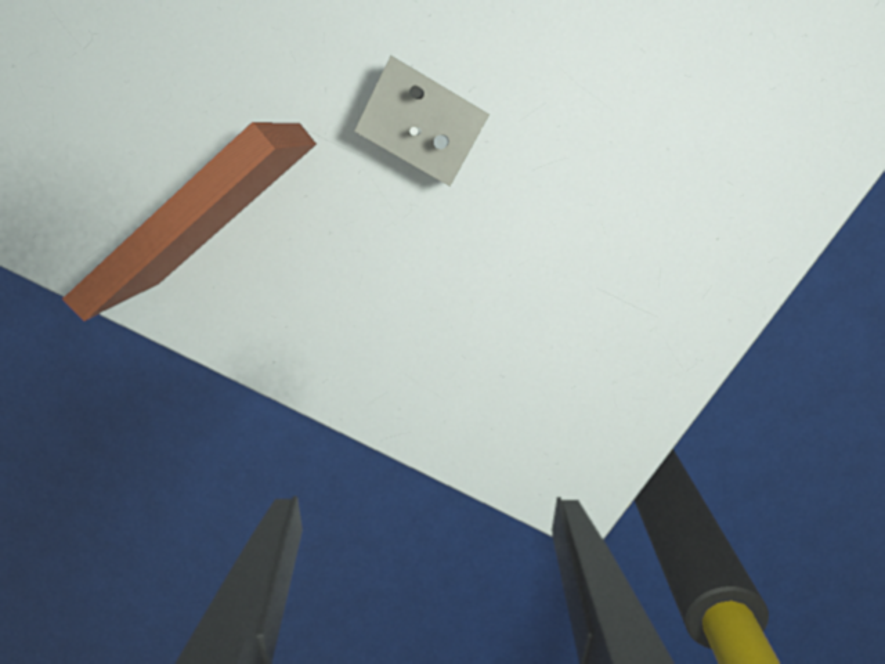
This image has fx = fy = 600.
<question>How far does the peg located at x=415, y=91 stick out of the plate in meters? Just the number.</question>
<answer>0.027</answer>
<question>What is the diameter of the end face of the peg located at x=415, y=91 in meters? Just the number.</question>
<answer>0.009</answer>
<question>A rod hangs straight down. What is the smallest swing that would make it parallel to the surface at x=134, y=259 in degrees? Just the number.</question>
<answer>90</answer>
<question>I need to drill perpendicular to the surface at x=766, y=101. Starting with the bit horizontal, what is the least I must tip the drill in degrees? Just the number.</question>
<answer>90</answer>
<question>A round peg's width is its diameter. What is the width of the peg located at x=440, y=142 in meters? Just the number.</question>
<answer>0.010</answer>
